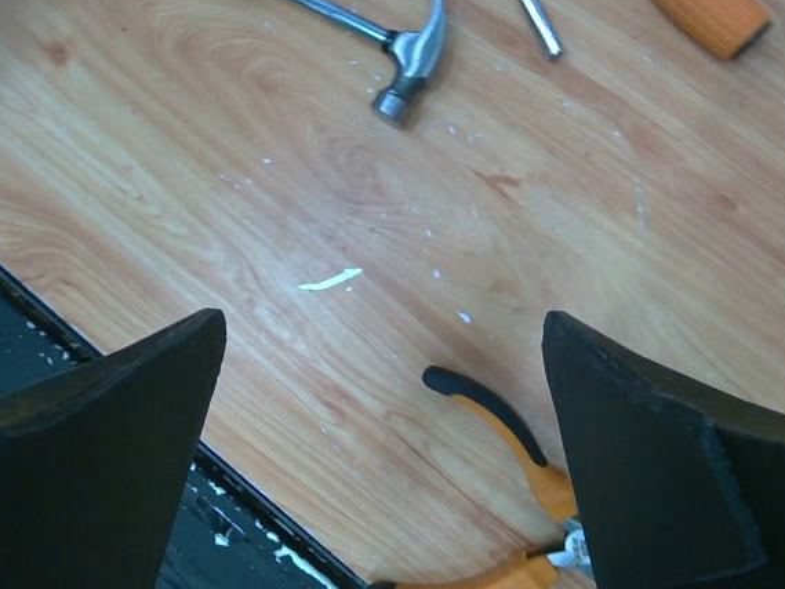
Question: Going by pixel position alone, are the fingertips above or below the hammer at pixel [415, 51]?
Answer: In the image, the fingertips are below the hammer at pixel [415, 51].

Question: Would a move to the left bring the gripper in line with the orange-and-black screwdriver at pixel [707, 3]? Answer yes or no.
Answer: no

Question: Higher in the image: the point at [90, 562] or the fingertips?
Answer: The fingertips are higher in the image.

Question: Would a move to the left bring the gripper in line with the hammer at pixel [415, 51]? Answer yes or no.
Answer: no

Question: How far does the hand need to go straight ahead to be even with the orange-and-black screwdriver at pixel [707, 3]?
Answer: The orange-and-black screwdriver at pixel [707, 3]: 16 centimetres.

